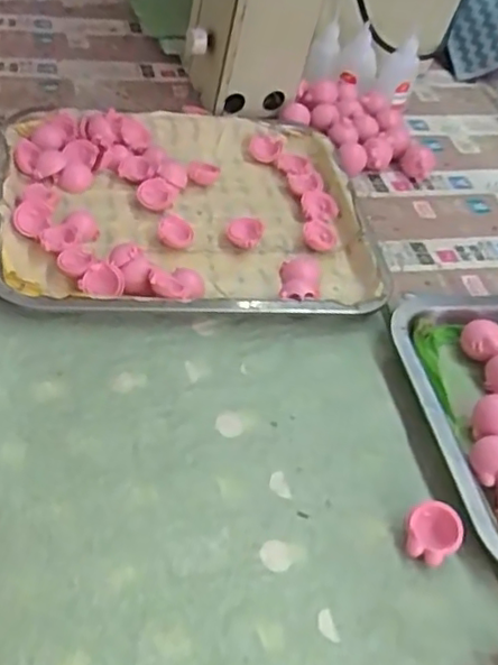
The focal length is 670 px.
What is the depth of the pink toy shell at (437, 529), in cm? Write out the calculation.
Opposite edges: (434, 500), (434, 567)
True size: about 3.8 cm
Apparent size = 567 - 500 = 67 px
Distance = focal length * true size / apparent size = 670 * 3.8 / 67 = 38.0 cm
